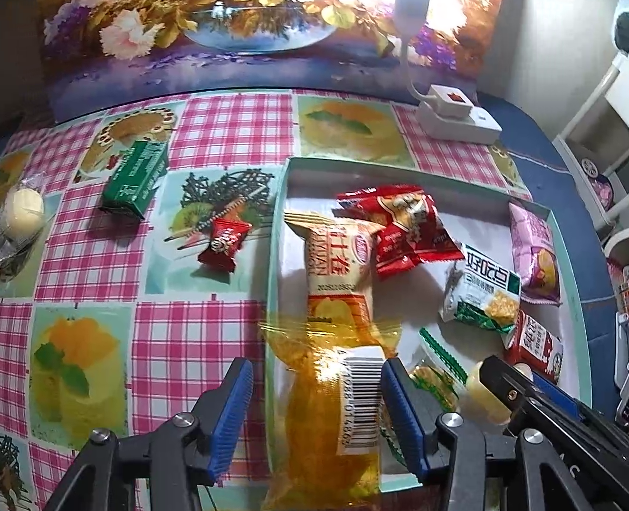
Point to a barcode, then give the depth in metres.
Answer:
(361, 401), 0.110 metres

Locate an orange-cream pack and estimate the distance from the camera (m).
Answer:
(340,268), 0.164 m

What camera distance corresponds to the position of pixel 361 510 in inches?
5.35

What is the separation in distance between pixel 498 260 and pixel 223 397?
0.852 feet

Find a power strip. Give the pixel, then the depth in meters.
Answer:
[459, 115], 0.284 meters

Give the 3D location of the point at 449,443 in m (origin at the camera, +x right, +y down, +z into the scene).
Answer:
(0.038, 0.051, 0.063)

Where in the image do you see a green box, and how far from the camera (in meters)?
(134, 180), 0.203 meters

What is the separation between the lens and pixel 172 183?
0.235 meters

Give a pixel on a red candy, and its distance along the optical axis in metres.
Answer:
[223, 243], 0.196 metres

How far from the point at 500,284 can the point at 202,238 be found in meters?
0.235

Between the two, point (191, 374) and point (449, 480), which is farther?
point (191, 374)

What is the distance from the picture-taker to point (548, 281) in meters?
0.198

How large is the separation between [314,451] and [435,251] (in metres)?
0.152

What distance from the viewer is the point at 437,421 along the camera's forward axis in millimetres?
70

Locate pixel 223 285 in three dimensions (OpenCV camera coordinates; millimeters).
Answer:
(-65, 21, 199)

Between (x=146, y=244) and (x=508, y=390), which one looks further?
(x=146, y=244)

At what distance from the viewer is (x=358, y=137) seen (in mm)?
286

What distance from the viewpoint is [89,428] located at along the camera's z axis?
0.136 metres

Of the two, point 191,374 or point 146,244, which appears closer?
point 191,374

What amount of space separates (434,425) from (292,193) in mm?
202

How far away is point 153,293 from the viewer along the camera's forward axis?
19.0cm

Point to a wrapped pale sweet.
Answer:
(21,210)

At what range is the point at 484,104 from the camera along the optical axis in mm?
386
